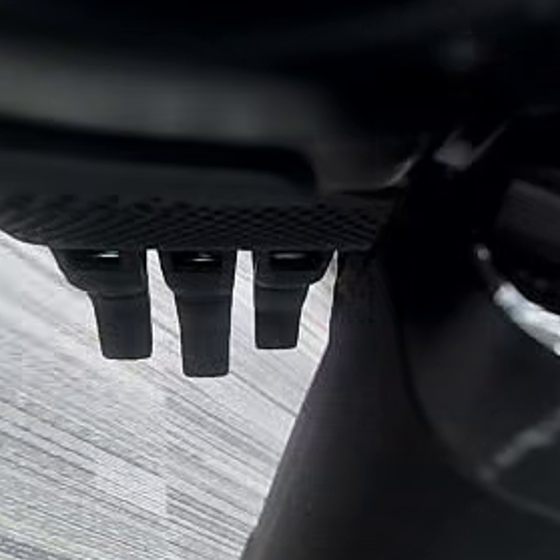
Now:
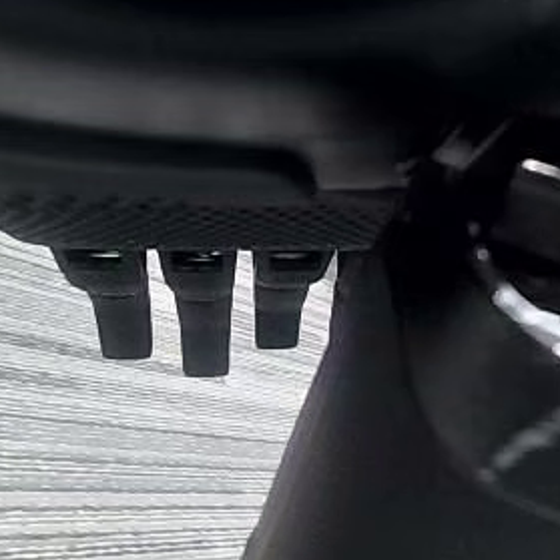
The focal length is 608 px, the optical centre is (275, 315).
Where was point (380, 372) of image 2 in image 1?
on the gripper
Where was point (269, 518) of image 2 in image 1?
on the gripper
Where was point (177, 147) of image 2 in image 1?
on the gripper
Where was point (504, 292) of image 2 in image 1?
on the gripper
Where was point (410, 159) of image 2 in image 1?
on the gripper
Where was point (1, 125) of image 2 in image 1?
on the gripper
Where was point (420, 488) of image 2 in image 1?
on the gripper
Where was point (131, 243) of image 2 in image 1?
on the gripper
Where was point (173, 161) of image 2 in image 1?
on the gripper
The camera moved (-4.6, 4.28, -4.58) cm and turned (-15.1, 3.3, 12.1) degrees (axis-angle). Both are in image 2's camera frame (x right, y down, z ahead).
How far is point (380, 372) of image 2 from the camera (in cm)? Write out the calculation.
Same point in image 1: it moves with the camera, so can't triangulate
Estimated depth: about 6.8 cm
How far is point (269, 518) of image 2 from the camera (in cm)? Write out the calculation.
Same point in image 1: it moves with the camera, so can't triangulate
Estimated depth: about 8.7 cm
